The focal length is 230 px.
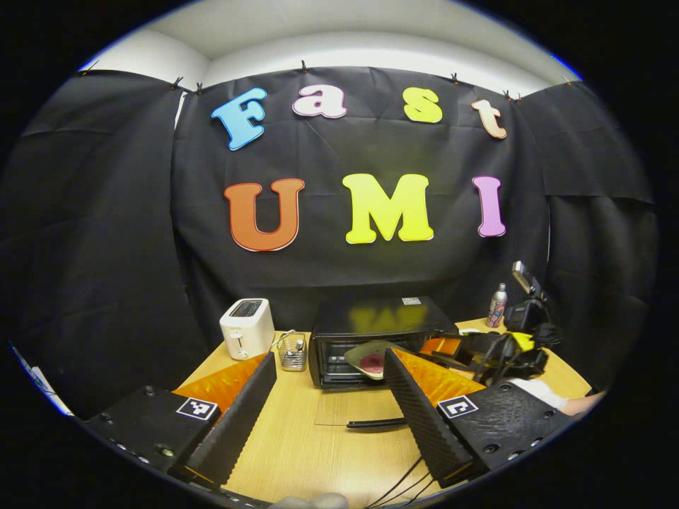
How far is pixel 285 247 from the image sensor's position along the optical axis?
29.95 inches

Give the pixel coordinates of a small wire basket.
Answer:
(290, 351)

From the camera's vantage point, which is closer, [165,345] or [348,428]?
[348,428]

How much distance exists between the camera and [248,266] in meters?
0.759

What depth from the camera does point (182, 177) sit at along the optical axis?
0.674 metres

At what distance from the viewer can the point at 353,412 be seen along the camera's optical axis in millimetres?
360

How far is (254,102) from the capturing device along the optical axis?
68.0 centimetres

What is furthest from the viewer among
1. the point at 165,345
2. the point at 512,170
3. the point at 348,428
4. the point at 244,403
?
the point at 512,170

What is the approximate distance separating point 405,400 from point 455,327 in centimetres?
37.0

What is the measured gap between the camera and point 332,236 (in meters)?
0.761

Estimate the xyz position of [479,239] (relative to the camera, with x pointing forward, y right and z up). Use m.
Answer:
(0.763, 0.551, 0.071)

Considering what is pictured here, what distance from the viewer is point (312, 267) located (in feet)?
2.513

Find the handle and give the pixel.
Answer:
(376, 423)

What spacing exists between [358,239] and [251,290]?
17.18 inches

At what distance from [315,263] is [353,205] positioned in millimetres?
260

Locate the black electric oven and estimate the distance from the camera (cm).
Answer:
(376,326), 43.5 cm

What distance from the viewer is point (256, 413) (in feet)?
0.285

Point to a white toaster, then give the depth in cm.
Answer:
(245, 327), 51.3 cm

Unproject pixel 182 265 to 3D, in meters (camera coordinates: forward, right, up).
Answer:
(0.714, -0.602, -0.044)

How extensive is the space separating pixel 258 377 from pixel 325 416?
0.388 meters
